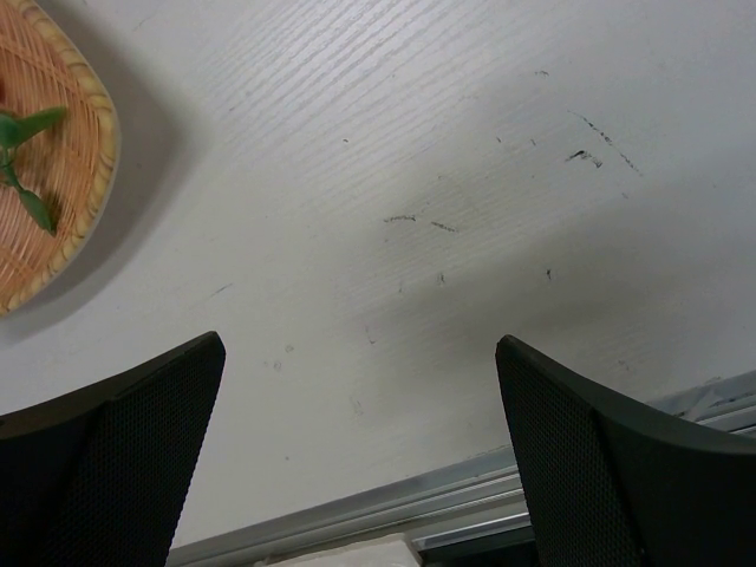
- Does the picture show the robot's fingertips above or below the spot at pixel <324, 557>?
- Above.
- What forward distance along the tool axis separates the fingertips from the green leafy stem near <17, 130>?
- 122mm.
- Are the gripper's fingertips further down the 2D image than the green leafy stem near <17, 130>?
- Yes.
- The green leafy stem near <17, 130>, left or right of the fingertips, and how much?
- Left 174mm.
